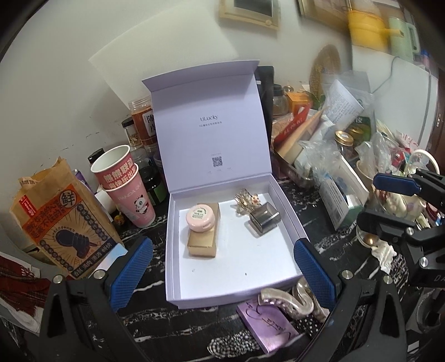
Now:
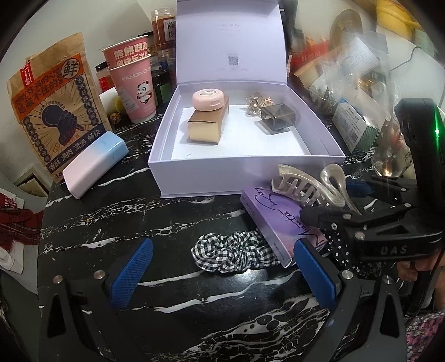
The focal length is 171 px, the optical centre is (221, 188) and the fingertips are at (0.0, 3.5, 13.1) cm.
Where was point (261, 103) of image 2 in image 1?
[249, 204]
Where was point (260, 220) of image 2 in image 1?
[250, 328]
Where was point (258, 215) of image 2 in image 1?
[248, 325]
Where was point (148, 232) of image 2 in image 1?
[175, 332]
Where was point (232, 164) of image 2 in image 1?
[226, 296]
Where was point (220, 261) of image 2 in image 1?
[226, 354]
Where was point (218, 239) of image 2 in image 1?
[223, 341]
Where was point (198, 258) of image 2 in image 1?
[212, 352]
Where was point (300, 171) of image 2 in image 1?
[278, 291]
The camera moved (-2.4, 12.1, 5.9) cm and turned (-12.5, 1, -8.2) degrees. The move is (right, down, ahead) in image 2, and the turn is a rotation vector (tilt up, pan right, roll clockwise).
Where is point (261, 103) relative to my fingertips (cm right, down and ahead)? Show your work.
In image 1: (249, 204)
Lens distortion: too large to triangulate
Depth ≈ 28.3 cm
Right of the camera ≈ 7.5 cm
Down from the camera ≈ -15.7 cm
Offset = (right, down, depth) - fingertips = (7.5, -15.7, 28.3) - (0.0, 3.5, 13.1) = (7.5, -19.2, 15.2) cm
Is that point where the fingertips would close? no
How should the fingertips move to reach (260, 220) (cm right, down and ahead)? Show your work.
In image 1: (250, 328)
Lens distortion: too large to triangulate
Depth ≈ 15.0 cm
Right of the camera = (x - centre x) · depth / focal length = (260 - 221) · 15.0 / 171 = 3.4 cm
Down from the camera = (y - centre y) · depth / focal length = (220 - 188) · 15.0 / 171 = 2.8 cm
Offset = (right, down, depth) - fingertips = (3.4, 2.8, 15.0) - (0.0, 3.5, 13.1) = (3.4, -0.7, 1.9) cm
Is that point where the fingertips would close? no
